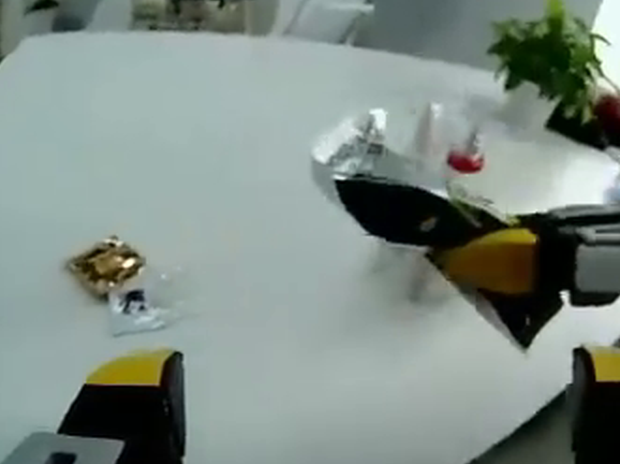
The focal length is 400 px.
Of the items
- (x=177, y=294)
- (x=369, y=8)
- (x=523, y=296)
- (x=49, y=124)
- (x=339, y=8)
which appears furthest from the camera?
(x=369, y=8)

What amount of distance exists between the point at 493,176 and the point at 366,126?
53.2cm

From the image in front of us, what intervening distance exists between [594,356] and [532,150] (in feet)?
2.915

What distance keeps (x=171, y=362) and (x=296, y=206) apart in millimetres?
364

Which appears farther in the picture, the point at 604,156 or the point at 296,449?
the point at 604,156

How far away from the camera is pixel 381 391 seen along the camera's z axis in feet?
0.951

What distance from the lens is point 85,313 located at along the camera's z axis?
287 mm

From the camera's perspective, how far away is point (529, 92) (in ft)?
2.962

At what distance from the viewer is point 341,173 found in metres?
0.157

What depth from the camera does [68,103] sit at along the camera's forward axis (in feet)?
1.791

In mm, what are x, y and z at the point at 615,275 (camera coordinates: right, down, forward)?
(130, 23, 134)

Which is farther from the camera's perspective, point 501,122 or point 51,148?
point 501,122

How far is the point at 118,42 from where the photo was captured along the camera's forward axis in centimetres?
85.1

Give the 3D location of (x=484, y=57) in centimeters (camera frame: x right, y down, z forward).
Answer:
(122.2, -123.5, 242.8)

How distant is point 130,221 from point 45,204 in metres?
0.109

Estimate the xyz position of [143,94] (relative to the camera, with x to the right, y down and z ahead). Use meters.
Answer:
(-0.299, -0.229, 0.623)

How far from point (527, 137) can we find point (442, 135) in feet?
2.456

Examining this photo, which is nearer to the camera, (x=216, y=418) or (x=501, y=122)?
(x=216, y=418)

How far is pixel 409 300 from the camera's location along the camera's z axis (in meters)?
0.374

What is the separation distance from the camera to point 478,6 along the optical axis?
2336 mm

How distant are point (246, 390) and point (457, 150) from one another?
0.916 feet

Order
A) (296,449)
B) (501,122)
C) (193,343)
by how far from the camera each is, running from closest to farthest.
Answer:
(296,449) < (193,343) < (501,122)

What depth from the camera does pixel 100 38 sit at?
0.854 meters
